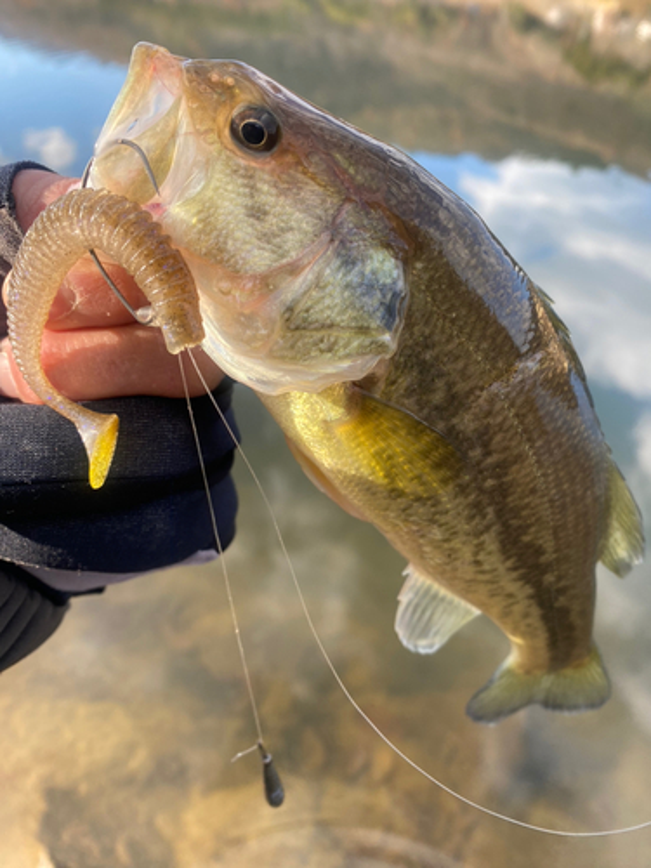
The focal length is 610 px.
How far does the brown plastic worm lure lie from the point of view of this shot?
161 millimetres
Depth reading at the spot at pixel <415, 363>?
199 millimetres
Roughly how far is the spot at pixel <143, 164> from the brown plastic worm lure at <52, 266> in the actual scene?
36 millimetres
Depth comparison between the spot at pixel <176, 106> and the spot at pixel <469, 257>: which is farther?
The spot at pixel <469, 257>
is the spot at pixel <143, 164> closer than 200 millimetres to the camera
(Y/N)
Y
